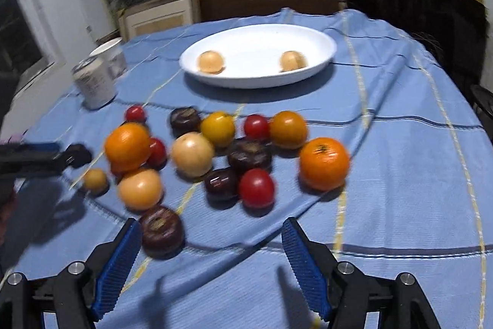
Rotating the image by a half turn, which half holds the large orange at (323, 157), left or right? Left.
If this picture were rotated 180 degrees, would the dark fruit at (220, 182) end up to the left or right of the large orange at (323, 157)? Right.
